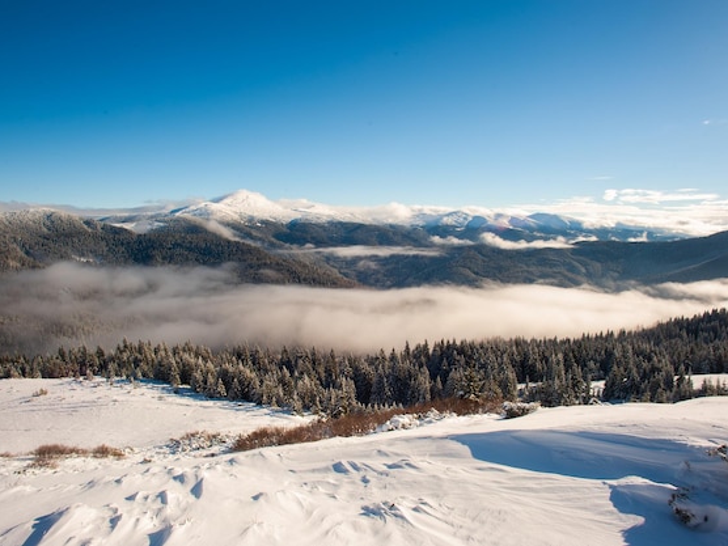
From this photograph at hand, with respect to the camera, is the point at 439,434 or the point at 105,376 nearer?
the point at 439,434

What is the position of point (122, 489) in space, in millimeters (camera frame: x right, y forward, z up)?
(-5469, 8664, -4915)

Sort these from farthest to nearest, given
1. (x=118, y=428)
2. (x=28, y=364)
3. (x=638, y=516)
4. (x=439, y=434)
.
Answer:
(x=28, y=364), (x=118, y=428), (x=439, y=434), (x=638, y=516)

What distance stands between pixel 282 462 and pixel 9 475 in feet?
33.5

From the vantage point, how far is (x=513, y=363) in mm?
79027

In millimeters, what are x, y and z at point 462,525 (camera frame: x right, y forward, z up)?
(1634, 6296, -4189)

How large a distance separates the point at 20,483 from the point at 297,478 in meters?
8.91

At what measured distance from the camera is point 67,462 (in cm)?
1634

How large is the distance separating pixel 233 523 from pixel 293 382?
199ft

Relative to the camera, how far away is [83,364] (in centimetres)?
7616

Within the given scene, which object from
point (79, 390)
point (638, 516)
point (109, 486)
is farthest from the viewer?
point (79, 390)

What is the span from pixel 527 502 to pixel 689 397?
59.4 meters

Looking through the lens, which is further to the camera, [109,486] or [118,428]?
[118,428]

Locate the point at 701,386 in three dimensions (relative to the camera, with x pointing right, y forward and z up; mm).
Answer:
(49131, 55467, -16737)

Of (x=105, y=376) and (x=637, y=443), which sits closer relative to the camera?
(x=637, y=443)

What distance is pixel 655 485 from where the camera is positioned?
6.52 metres

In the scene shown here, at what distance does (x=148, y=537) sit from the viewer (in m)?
6.35

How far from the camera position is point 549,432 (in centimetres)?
961

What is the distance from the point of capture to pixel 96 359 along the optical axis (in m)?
75.1

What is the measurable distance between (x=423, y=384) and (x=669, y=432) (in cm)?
5995

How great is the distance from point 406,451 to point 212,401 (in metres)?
47.7

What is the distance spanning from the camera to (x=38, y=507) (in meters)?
8.41

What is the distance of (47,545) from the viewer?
6.05 meters
